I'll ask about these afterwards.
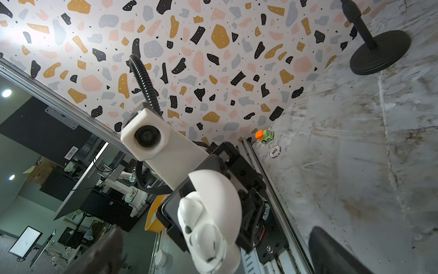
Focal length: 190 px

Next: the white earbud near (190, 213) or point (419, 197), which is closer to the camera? white earbud near (190, 213)
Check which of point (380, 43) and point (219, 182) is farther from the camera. point (380, 43)
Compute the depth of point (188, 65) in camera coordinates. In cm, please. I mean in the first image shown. 62.5
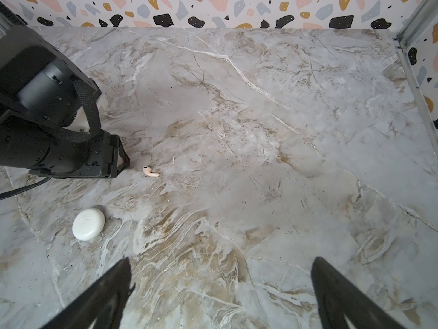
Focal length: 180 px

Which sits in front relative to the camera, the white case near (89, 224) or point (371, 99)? white case near (89, 224)
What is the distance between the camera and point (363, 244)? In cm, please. 28.5
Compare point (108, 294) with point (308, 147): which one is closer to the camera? point (108, 294)
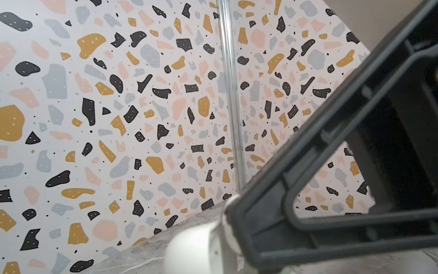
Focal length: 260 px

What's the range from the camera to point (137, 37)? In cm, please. 78.2
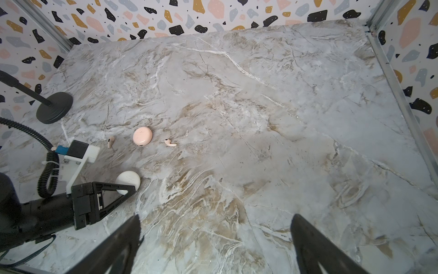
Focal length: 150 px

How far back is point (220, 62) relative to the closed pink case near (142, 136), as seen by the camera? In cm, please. 9.8
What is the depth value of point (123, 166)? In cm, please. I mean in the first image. 83.2
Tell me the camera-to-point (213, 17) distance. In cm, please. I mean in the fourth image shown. 55.3
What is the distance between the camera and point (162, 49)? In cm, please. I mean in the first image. 59.9
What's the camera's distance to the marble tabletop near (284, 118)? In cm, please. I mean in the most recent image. 37.6
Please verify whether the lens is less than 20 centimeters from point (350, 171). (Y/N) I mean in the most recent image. N
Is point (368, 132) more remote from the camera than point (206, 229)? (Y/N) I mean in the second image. Y
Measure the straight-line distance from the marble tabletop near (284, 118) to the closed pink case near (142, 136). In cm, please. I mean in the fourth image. 36.1
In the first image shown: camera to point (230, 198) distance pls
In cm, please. 9.9
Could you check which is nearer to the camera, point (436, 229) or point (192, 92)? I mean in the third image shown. point (436, 229)
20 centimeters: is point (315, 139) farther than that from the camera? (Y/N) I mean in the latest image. Y
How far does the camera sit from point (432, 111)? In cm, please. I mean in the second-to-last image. 6.4
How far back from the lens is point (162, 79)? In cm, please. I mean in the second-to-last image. 83.1
